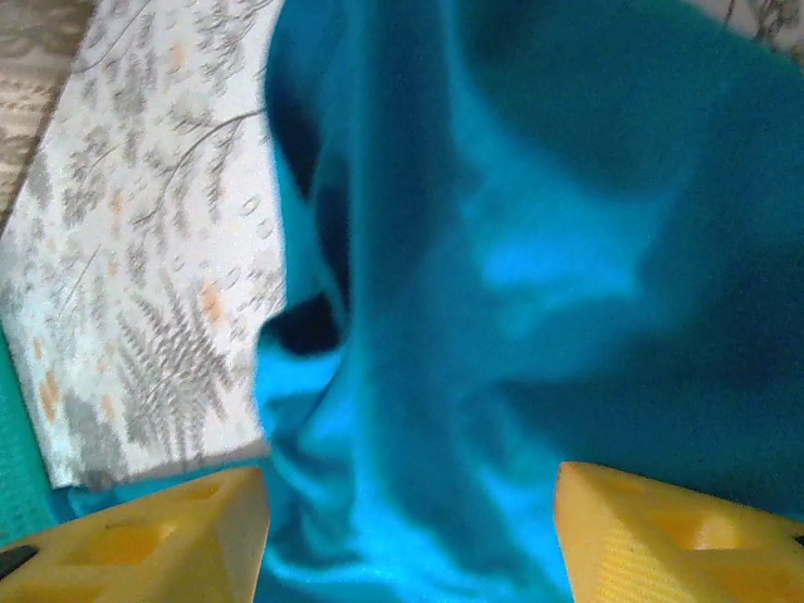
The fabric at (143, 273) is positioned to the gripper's left.
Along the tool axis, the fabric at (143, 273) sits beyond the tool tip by 158 millimeters.
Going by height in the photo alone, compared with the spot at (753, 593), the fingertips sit higher.
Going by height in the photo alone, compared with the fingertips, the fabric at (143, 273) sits higher.
